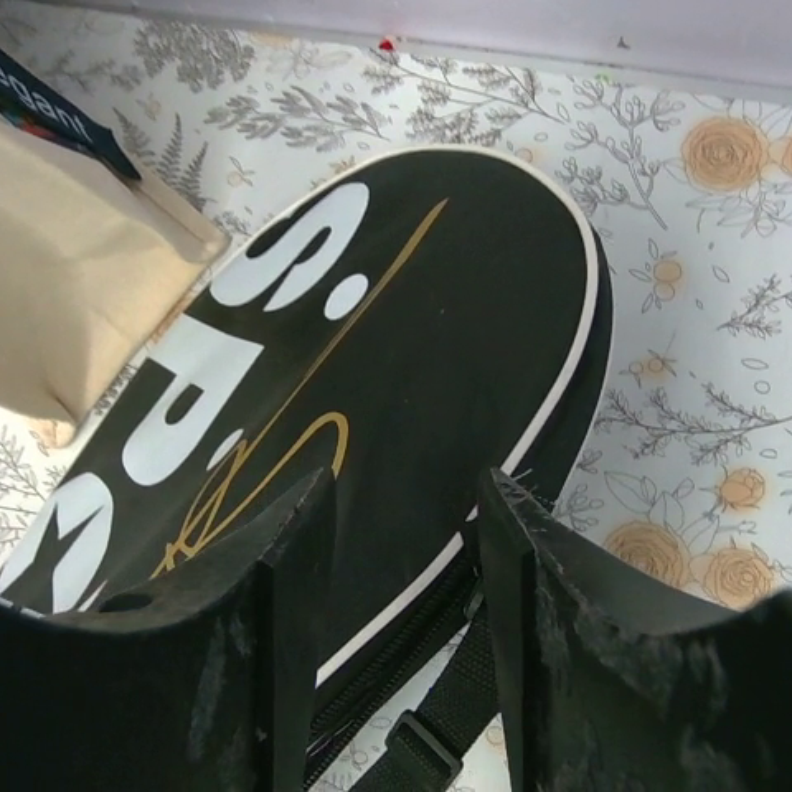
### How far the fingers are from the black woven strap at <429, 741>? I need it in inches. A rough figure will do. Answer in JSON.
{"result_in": 4}

